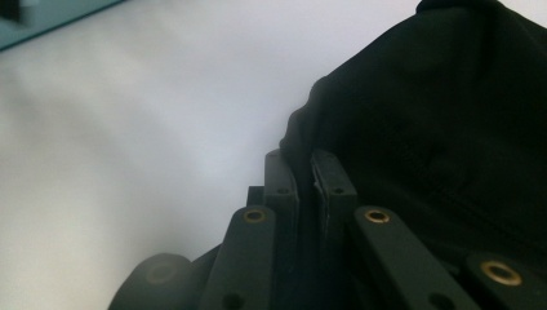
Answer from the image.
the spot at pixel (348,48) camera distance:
16 centimeters
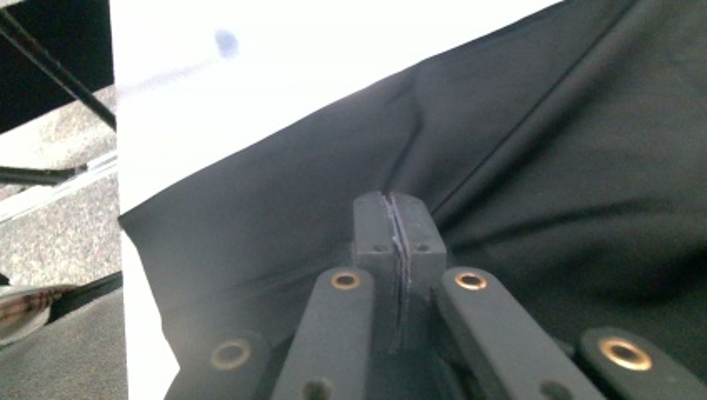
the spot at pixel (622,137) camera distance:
14 centimeters
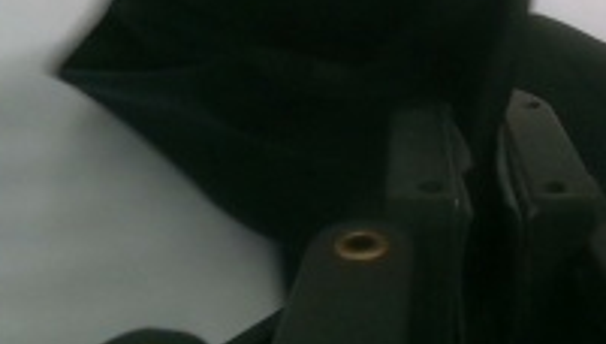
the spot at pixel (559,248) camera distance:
7 centimeters
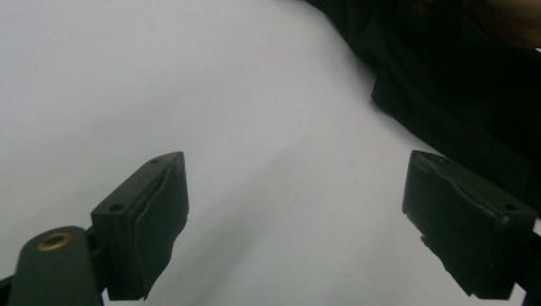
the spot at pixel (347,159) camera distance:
19 centimeters
